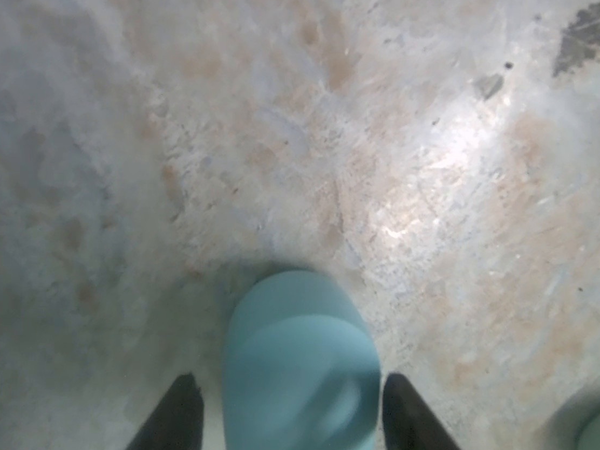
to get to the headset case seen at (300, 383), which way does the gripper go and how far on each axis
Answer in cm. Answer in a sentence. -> Expressed in the hand's own frame, the displacement to the headset case seen at (300, 383) is 0.3 cm right, 1.2 cm up and 0.8 cm back.
